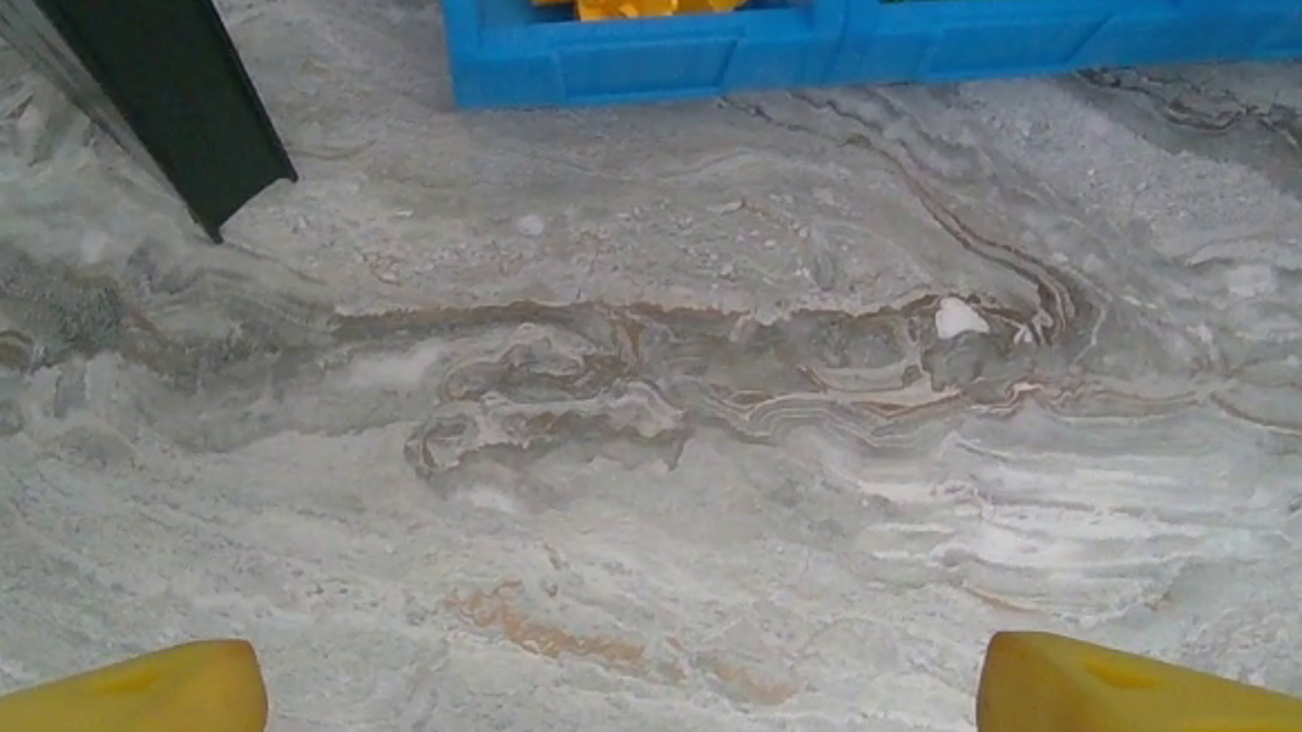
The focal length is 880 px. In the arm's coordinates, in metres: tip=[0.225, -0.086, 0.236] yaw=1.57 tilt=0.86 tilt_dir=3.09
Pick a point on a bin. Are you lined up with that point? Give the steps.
Bin: pixel (637, 54)
Going straight down, the gripper lands at: (579, 722)
Gap right in the image ≈ 0.019 m
Gap up in the image ≈ 0.237 m
Image right, in the arm's axes = (cos(yaw), sin(yaw)) = (cos(1.57), sin(1.57)) = (0.001, 1.000)
Image up, in the arm's axes = (-sin(yaw), cos(yaw)) = (-1.000, 0.001)
Move = gap right * image right + gap up * image up = 0.019 * (0.001, 1.000) + 0.237 * (-1.000, 0.001) = (-0.237, 0.019) m
New position = tip + move = (0.225, -0.086) + (-0.237, 0.019) = (-0.012, -0.067) m
Distance to move = sqrt((-0.237)^2 + 0.019^2) = 0.238 m
Lined up (within 0.02 m)? 0.238 >= 0.02, so no
